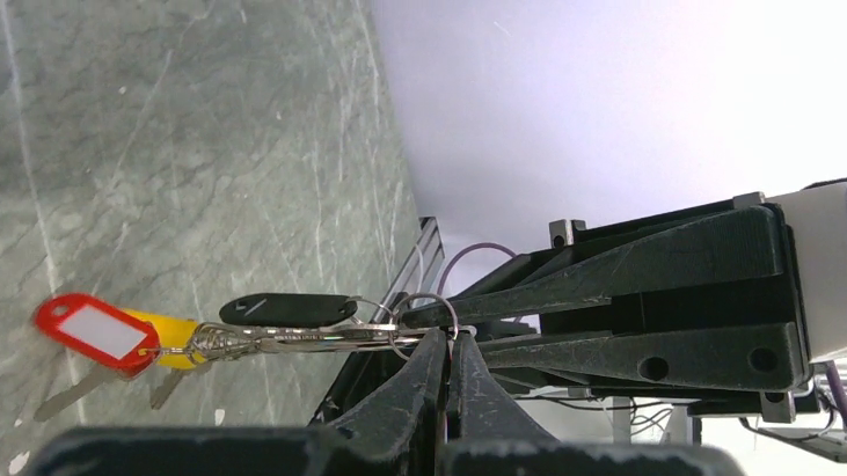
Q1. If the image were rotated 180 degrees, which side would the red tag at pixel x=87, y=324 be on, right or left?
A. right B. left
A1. A.

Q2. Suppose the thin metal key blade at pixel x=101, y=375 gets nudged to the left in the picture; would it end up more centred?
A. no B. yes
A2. A.

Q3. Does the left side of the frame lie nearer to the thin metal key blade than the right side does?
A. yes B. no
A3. A.

